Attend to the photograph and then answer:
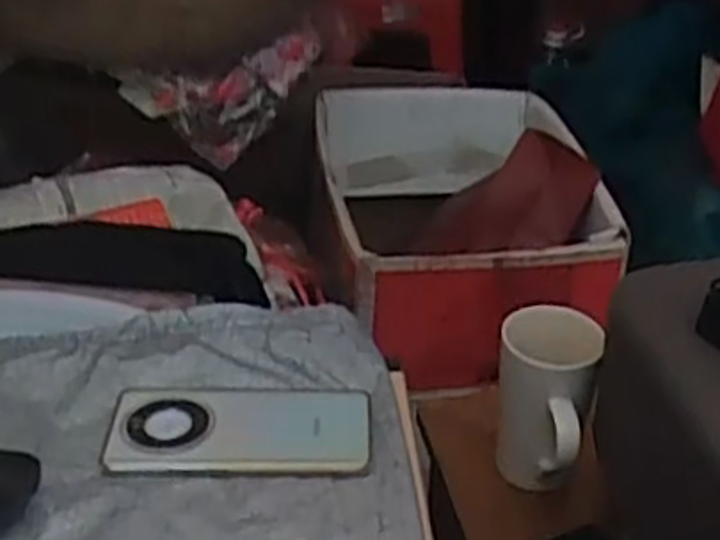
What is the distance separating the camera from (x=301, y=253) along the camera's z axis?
1.248 metres

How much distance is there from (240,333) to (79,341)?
0.355 feet

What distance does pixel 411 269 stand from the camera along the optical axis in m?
1.254

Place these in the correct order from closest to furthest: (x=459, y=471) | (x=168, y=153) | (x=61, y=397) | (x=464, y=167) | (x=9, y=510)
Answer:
1. (x=9, y=510)
2. (x=61, y=397)
3. (x=459, y=471)
4. (x=168, y=153)
5. (x=464, y=167)

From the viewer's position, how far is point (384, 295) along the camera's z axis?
128.0cm

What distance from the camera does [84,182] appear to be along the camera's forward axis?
3.792 feet

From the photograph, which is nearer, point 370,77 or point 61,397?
point 61,397

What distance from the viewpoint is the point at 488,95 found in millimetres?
1817

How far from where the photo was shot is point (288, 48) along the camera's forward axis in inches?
53.41

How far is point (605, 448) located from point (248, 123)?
0.725m

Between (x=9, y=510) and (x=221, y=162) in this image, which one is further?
(x=221, y=162)

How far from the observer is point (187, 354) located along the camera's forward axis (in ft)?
2.351

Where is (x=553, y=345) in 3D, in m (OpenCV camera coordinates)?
(0.166, 0.065, 0.878)

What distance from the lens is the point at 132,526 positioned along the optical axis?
59.0cm

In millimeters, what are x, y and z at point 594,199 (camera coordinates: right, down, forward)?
(384, -115, 1665)

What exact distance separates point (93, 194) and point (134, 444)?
0.555 metres

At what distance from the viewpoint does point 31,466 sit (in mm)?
608

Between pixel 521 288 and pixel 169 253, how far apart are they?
46.6cm

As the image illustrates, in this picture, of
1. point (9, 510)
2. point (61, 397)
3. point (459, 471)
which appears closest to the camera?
point (9, 510)

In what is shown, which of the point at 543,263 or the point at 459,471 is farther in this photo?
the point at 543,263

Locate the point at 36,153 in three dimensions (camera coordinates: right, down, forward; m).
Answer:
(-0.412, -0.149, 1.357)

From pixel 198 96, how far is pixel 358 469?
754 mm

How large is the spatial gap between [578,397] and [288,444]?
0.957ft
